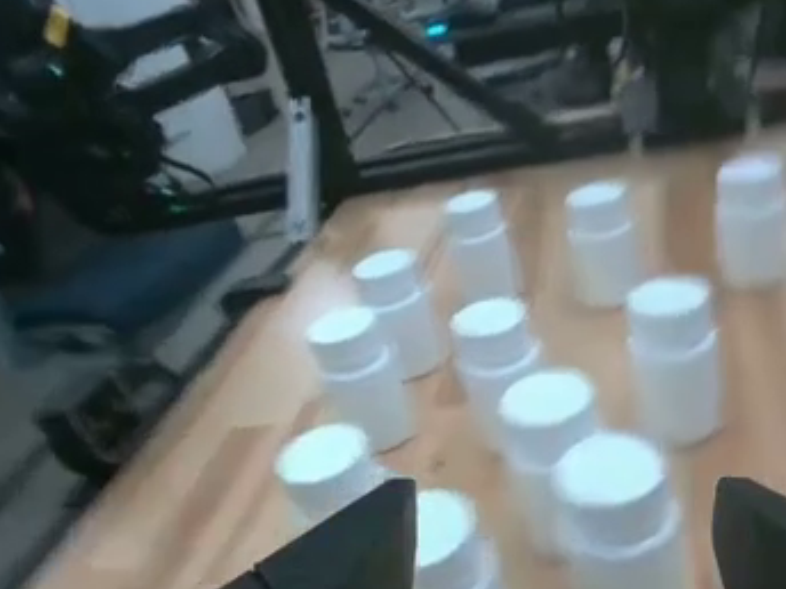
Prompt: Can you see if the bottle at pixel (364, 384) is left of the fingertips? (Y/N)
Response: Y

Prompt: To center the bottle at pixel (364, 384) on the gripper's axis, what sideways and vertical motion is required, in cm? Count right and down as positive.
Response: [-7.7, 7.8]

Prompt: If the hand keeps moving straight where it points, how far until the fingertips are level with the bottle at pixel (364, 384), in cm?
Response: 25.2

